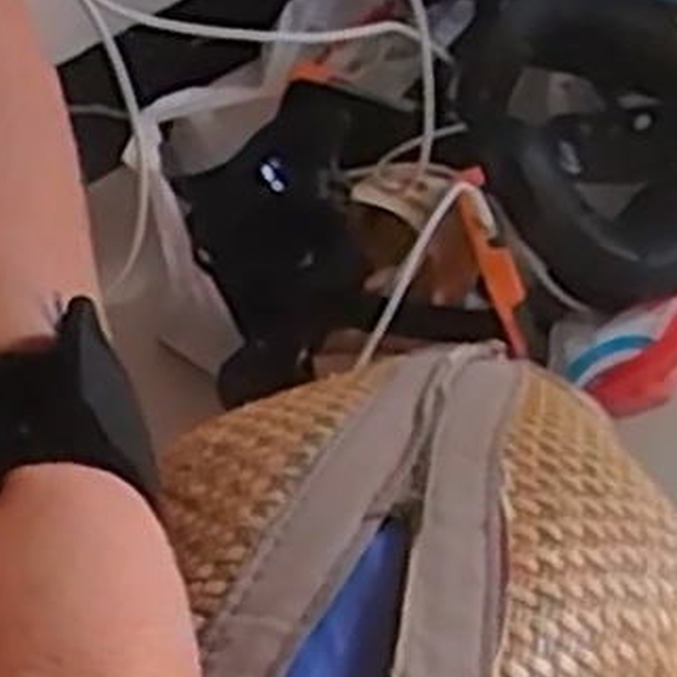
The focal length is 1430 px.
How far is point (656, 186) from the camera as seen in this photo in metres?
0.82

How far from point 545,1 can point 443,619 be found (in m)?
0.63

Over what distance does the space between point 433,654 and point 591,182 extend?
632 millimetres

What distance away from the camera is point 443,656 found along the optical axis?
0.807 feet

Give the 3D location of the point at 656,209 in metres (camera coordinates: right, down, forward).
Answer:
(0.172, -0.069, 0.790)

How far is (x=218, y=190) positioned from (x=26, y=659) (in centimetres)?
52.3

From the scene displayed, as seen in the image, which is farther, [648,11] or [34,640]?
[648,11]

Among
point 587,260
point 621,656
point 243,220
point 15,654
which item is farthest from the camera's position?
point 587,260

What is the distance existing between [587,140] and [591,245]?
0.11m

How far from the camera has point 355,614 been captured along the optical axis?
25.7 cm

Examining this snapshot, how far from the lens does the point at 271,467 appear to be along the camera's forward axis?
11.63 inches

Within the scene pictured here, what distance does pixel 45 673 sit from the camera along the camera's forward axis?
0.584 feet

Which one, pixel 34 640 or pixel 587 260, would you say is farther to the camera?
pixel 587 260

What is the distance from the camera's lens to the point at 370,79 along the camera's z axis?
2.996ft

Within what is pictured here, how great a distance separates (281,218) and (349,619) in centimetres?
44.7

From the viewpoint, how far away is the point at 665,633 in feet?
0.93

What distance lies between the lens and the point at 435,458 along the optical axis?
0.30 metres

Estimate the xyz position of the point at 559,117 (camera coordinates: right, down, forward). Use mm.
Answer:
(128, -128, 844)

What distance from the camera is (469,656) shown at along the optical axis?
24.8cm

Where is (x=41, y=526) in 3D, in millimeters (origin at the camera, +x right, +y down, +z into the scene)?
(-40, 25, 191)

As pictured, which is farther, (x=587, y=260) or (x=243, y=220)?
(x=587, y=260)

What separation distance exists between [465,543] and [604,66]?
0.62m

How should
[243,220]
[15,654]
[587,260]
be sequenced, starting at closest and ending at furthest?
[15,654], [243,220], [587,260]
